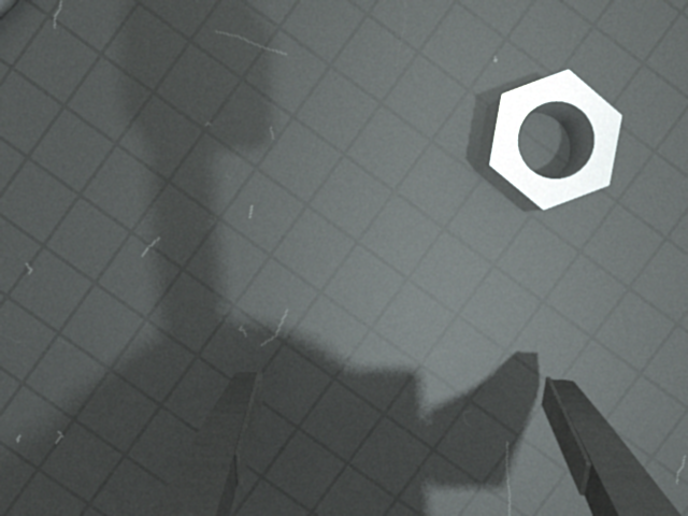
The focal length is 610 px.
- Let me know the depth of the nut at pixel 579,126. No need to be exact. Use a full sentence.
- The depth of the nut at pixel 579,126 is 134 mm.
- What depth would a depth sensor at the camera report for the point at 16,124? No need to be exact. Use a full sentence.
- The point at 16,124 sits 139 mm from the camera.
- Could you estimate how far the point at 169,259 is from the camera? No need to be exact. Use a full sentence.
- The image puts the point at 169,259 at a depth of 141 mm.
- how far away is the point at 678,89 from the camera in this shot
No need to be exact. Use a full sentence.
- The distance from the camera to the point at 678,89 is 142 mm.
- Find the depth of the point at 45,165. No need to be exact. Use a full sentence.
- The image puts the point at 45,165 at a depth of 140 mm.
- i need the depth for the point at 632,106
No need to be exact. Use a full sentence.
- In camera coordinates, the point at 632,106 has a depth of 142 mm.
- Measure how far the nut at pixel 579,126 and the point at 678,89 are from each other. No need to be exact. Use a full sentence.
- The distance of the nut at pixel 579,126 from the point at 678,89 is about 29 mm.
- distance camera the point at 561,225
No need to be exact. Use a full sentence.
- The image puts the point at 561,225 at a depth of 142 mm.
